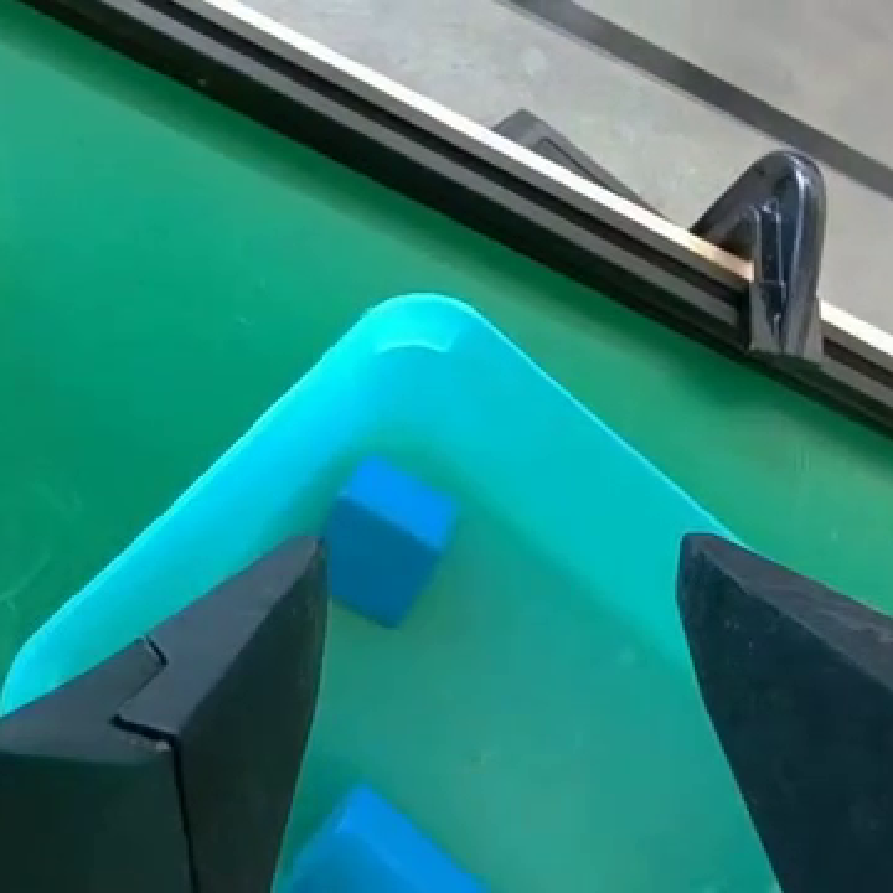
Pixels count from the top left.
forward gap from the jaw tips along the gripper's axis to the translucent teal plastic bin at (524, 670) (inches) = 3.6
